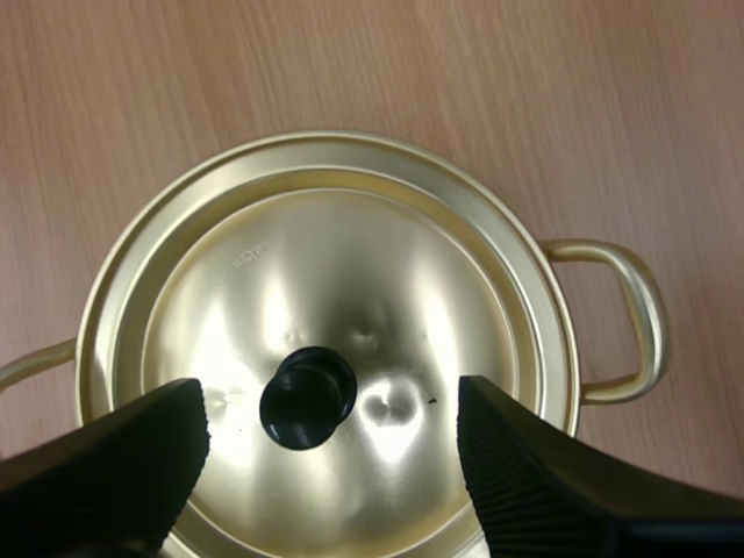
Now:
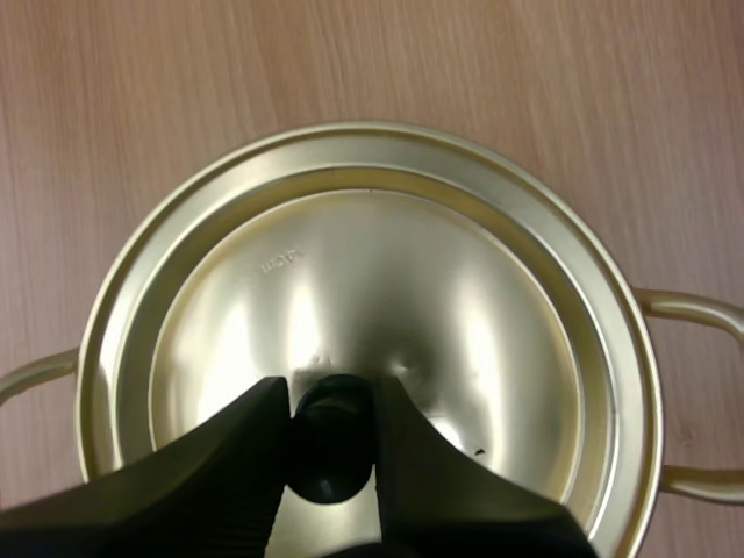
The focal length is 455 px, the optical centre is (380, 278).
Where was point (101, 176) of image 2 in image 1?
[51, 188]
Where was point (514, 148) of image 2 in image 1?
[428, 139]
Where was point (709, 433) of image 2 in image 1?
[611, 371]
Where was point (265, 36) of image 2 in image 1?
[198, 51]
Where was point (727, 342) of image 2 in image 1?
[619, 293]
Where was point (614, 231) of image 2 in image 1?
[519, 206]
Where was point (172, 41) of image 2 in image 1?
[110, 59]
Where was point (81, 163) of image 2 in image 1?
[30, 178]
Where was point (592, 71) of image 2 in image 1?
[490, 68]
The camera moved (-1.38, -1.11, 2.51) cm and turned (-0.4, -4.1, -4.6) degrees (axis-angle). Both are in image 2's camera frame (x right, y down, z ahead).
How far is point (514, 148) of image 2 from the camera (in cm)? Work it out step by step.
Same point in image 1: (428, 139)
Lens distortion: small
Without the rotation = (428, 139) rotated by (0.4, 4.1, 4.6) degrees = (473, 140)
Parallax in x = 473 - 514 = -41 px
Pixels from centre = 473 - 380 = 93 px
Depth = (focal length * move right - pixels from centre * move ahead) / parallax = (455 * (-1.38) - 93 * 2.51) / (-41) = (-627.9 - 233.43) / (-41) = -861.33 / (-41) = 21.0 cm
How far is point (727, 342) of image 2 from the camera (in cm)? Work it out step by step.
Same point in image 1: (619, 293)
Lens distortion: small
Without the rotation = (619, 293) rotated by (0.4, 4.1, 4.6) degrees = (660, 312)
Parallax in x = 660 - 727 = -67 px
Pixels from centre = 660 - 380 = 280 px
Depth = (focal length * move right - pixels from centre * move ahead) / parallax = (455 * (-1.38) - 280 * 2.51) / (-67) = (-627.9 - 702.8) / (-67) = -1330.7 / (-67) = 19.9 cm
